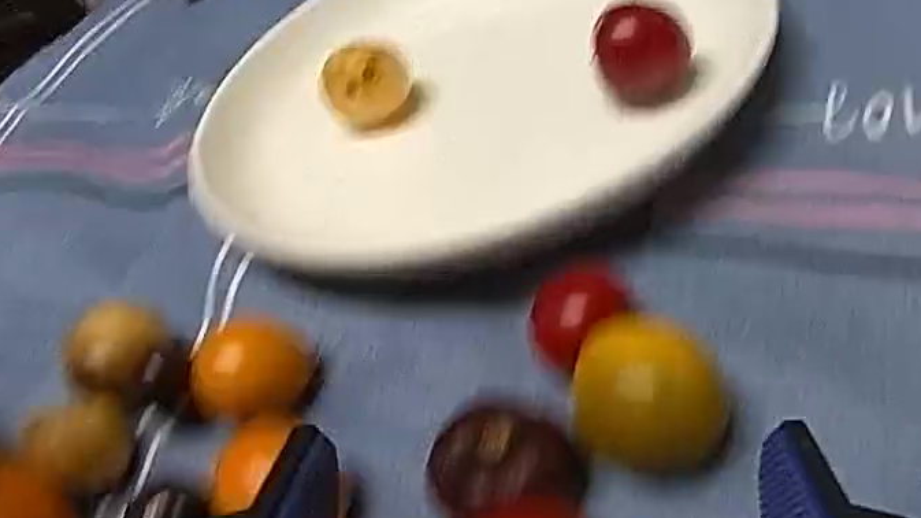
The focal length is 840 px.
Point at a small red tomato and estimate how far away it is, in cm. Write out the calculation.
Location: (645, 58)
Edge pixels: (643, 2), (643, 104)
Apparent size = 104 - 2 = 102 px
Physical size: about 3.9 cm
Depth = focal length * physical size / apparent size = 840 * 3.9 / 102 = 32.1 cm
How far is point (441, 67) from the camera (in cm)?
38.7
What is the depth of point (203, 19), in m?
0.536
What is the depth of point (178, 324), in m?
0.307
